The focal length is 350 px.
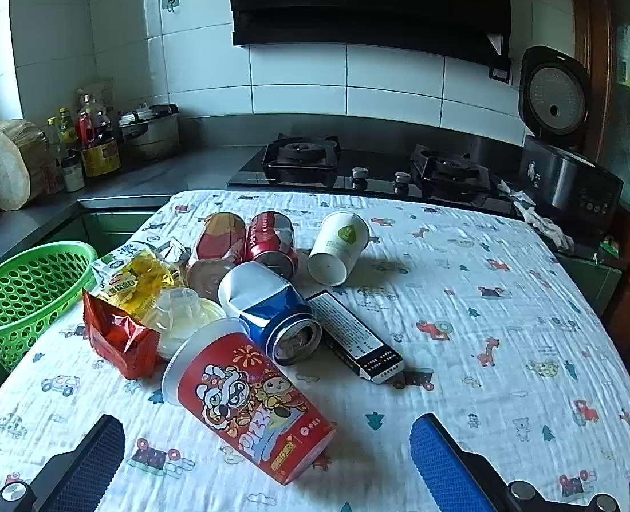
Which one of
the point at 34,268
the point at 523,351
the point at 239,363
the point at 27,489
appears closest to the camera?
the point at 27,489

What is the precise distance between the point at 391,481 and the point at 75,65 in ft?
4.966

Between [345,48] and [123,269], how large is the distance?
103.9 cm

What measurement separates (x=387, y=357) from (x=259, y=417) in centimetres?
15.0

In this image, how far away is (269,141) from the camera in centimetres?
120.7

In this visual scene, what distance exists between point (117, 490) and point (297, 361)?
0.202 meters

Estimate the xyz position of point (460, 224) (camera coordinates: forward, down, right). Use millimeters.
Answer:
(647, -70, 284)

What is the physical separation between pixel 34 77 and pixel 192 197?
824mm

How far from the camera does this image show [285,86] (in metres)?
1.123

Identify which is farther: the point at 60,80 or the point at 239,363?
the point at 60,80

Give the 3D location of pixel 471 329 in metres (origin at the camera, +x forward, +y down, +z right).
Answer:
(0.382, 0.078, 0.187)

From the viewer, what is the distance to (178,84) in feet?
3.730

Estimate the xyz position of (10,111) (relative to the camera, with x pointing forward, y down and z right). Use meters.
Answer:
(0.772, -0.550, -0.959)

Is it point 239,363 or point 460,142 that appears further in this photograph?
point 460,142

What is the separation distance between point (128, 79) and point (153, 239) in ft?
3.261

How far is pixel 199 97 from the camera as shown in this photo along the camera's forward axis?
1.160m

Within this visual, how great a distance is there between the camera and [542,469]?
0.731ft

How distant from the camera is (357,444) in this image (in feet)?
0.831

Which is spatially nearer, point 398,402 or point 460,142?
point 398,402

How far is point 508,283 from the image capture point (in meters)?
0.473

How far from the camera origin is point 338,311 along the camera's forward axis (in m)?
0.367

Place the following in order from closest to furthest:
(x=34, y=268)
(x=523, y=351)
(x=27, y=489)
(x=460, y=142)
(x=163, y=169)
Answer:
(x=27, y=489), (x=523, y=351), (x=34, y=268), (x=163, y=169), (x=460, y=142)

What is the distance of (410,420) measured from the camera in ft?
0.900
